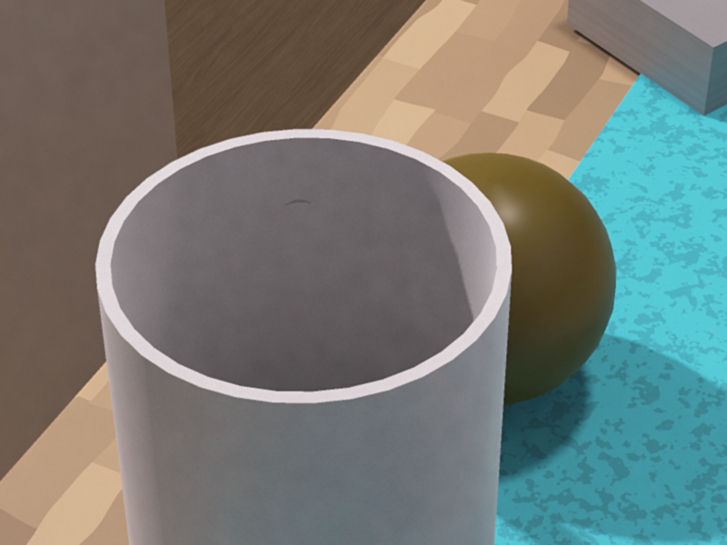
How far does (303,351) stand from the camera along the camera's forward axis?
0.479 m

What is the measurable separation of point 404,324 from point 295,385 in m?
0.038

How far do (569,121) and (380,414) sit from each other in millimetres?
268

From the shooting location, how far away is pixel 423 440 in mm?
391

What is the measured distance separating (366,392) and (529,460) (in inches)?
5.85

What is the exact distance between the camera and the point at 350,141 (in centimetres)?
43.5

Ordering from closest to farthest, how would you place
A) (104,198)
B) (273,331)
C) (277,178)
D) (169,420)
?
(169,420)
(277,178)
(273,331)
(104,198)

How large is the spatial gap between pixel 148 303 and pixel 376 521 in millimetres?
77

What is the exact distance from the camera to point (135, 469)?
414 mm

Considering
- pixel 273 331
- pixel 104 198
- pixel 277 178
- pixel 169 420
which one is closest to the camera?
pixel 169 420

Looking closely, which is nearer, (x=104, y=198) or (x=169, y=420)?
(x=169, y=420)

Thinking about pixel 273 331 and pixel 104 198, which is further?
pixel 104 198

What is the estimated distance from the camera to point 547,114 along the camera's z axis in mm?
632

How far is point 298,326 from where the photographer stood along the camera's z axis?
473mm

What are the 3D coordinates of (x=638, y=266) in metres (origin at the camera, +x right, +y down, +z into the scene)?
(0.080, -0.002, 0.573)

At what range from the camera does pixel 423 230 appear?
1.446ft

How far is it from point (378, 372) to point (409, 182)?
63 millimetres

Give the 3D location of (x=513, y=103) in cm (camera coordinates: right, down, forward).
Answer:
(4.9, -5.5, 63.6)

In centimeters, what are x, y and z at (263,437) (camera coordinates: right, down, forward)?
(-1.9, 3.2, 38.1)

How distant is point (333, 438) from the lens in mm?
381

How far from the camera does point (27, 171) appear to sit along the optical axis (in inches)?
60.24

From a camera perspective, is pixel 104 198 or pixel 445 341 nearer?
pixel 445 341

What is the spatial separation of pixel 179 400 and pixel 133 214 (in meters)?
0.052
